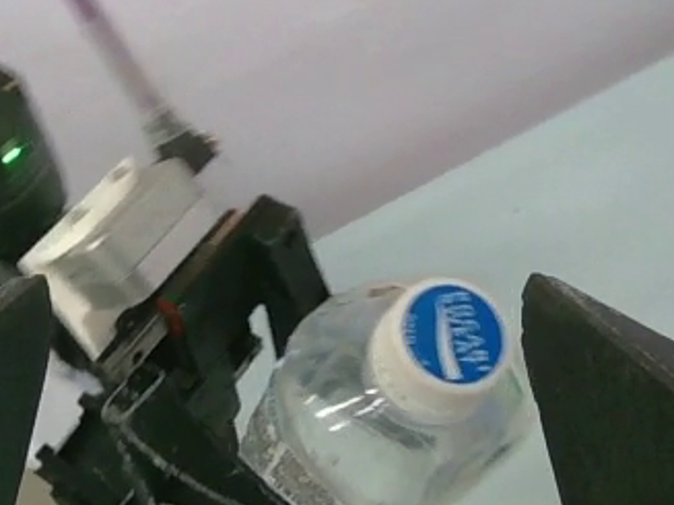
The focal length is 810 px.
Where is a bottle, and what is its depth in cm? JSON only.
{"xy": [394, 400], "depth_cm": 20.3}
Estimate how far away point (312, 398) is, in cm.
22.3
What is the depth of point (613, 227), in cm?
71.3
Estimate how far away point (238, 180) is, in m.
0.891
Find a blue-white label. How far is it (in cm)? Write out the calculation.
Position in the image: (454, 334)
Endpoints: (416, 296), (492, 372)
Apparent size = sqrt((492 - 416)**2 + (372 - 296)**2) = 107 px
Real size ~ 2.6 cm
Distance = focal length * real size / apparent size = 810 * 2.6 / 107 = 19.7 cm
